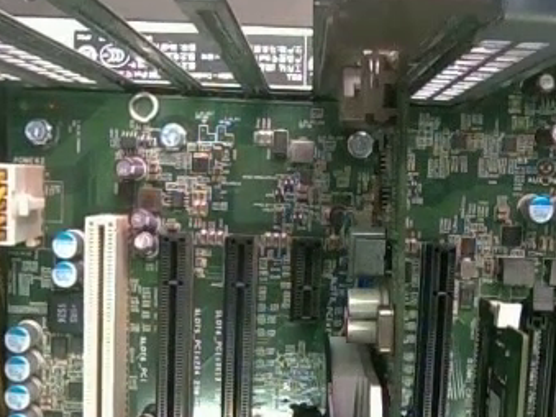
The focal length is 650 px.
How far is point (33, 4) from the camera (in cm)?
10.7
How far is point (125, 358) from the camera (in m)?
0.203
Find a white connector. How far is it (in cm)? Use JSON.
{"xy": [25, 179], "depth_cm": 18.6}
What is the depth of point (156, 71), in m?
0.169
